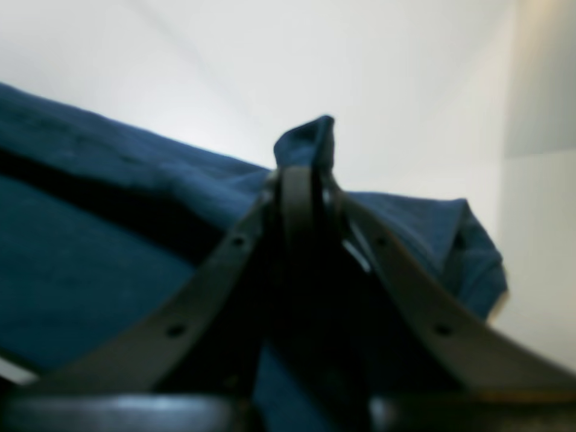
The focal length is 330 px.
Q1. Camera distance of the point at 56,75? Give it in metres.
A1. 0.347 metres

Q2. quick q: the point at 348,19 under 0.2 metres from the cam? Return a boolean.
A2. false

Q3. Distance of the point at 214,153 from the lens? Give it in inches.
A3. 11.2 inches

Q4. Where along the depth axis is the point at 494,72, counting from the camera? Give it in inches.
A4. 14.0 inches

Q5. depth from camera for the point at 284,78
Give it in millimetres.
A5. 348 millimetres

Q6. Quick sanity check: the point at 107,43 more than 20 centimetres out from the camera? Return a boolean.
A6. true

